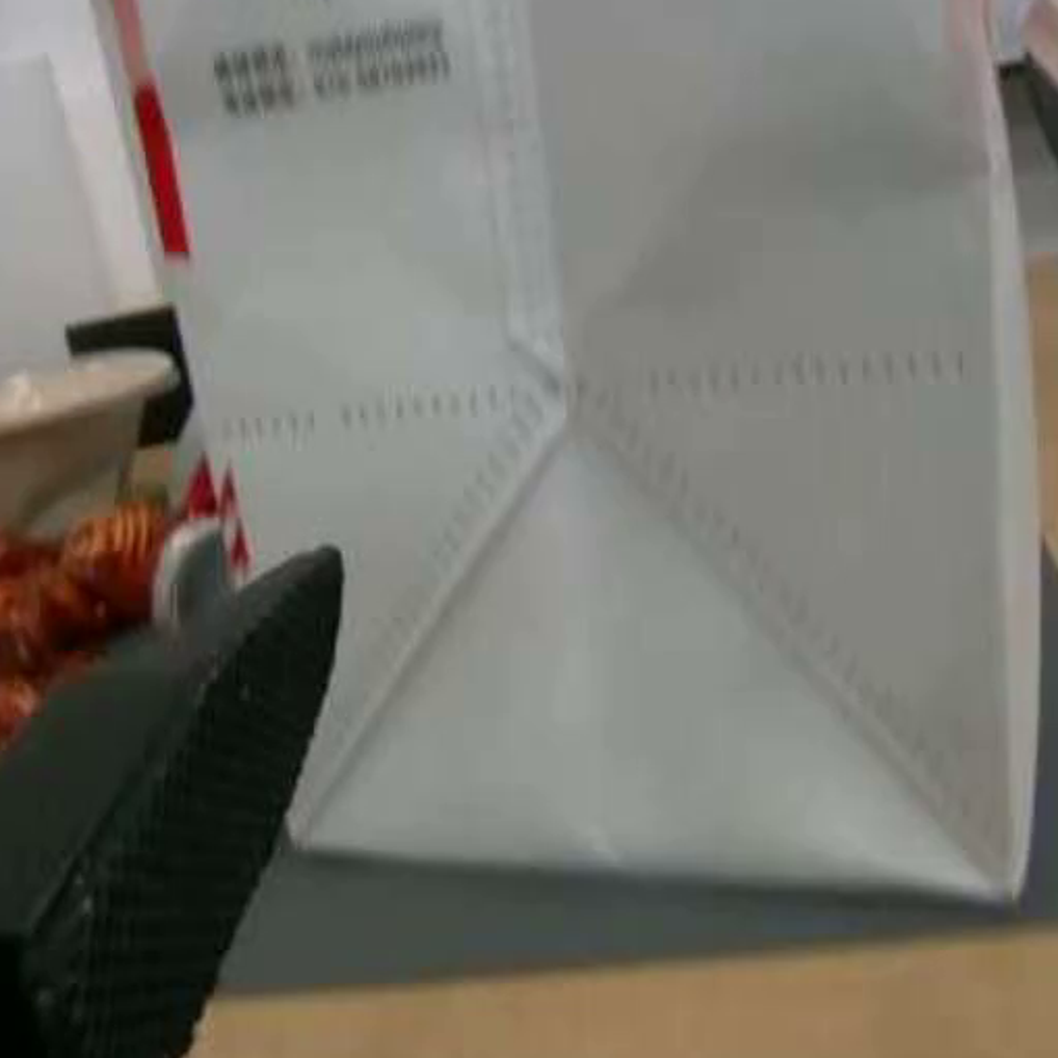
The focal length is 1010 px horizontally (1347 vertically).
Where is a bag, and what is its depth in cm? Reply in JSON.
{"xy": [576, 121], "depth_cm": 21.0}
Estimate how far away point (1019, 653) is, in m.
0.21
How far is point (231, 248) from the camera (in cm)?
23.9
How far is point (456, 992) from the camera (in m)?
0.24
